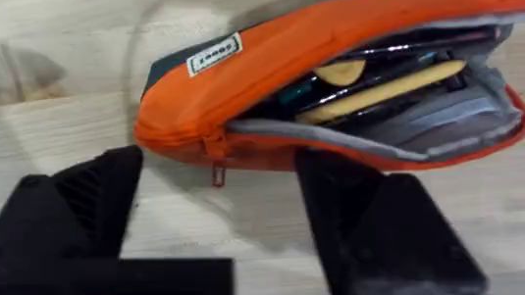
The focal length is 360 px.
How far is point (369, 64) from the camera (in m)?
0.227
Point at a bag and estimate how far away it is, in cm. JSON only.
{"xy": [289, 75], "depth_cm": 16.8}
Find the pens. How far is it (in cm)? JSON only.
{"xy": [388, 90], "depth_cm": 22.4}
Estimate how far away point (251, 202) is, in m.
0.292
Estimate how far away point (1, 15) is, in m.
0.266
